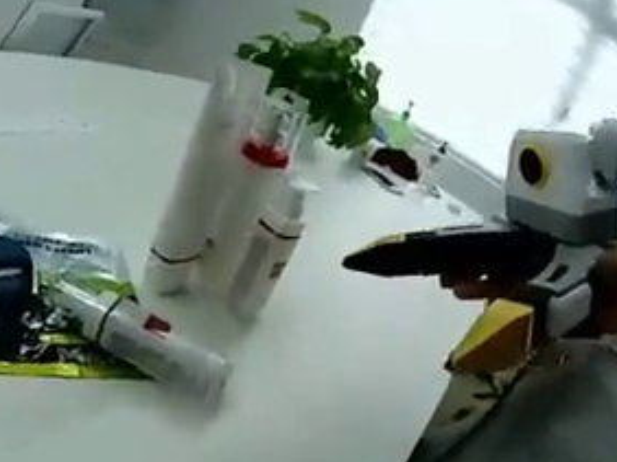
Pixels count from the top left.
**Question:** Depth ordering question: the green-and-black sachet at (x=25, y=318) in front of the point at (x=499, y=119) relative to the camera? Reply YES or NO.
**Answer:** YES

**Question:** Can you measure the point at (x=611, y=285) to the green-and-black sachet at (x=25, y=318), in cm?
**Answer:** 38

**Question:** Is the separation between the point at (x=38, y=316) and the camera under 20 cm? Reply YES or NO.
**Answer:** NO

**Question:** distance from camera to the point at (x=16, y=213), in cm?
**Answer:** 35

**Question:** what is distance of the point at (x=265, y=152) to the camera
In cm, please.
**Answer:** 36

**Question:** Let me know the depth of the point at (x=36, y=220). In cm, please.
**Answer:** 36

